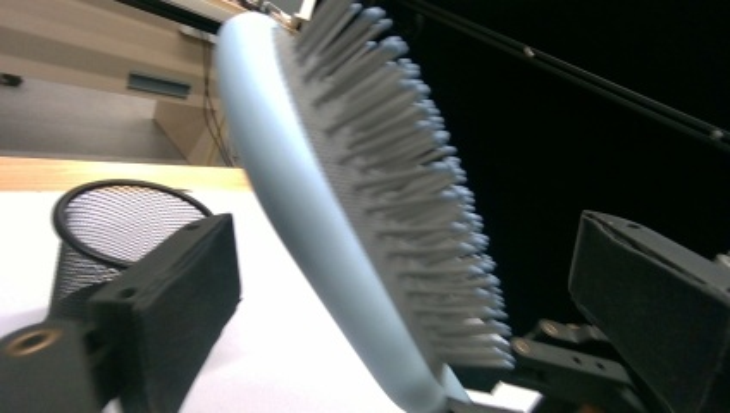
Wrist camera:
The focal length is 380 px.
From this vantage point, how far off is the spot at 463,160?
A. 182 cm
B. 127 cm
B
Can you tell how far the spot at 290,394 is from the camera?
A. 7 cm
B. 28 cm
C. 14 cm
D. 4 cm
B
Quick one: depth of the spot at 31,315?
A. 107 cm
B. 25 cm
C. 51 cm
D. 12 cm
B
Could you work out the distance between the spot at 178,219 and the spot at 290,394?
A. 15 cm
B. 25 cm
A
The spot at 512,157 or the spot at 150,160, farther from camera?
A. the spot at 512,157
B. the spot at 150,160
B
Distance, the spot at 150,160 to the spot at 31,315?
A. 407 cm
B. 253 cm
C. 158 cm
C
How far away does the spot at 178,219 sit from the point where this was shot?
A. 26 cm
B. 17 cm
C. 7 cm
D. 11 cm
A
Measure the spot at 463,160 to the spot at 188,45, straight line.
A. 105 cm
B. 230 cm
A
